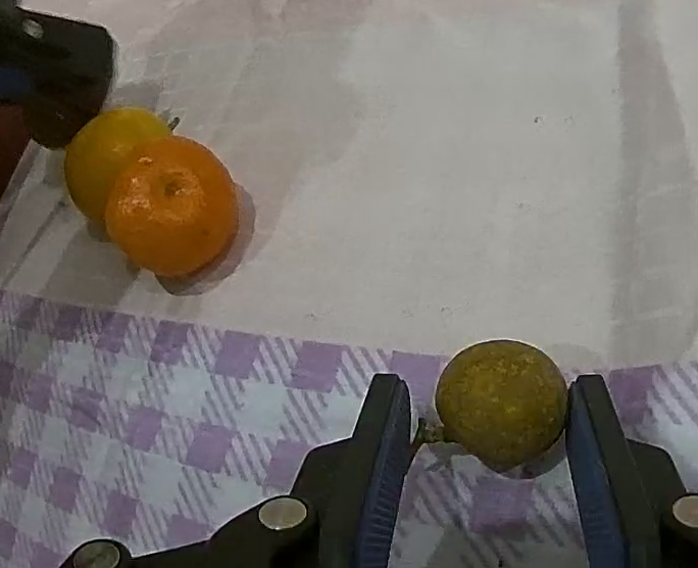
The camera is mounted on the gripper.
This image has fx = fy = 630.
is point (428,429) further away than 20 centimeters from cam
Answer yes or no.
no
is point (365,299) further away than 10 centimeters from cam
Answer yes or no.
yes
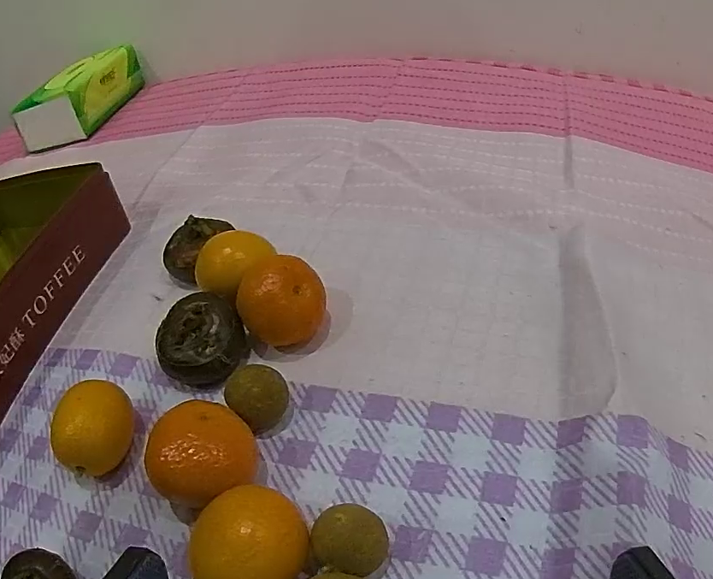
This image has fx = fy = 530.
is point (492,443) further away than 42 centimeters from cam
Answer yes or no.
no
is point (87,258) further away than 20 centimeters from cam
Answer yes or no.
yes
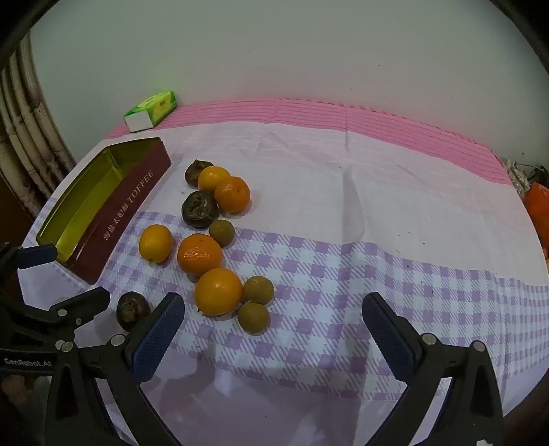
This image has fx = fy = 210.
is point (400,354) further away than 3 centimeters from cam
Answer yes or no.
yes
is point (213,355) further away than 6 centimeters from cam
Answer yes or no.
yes
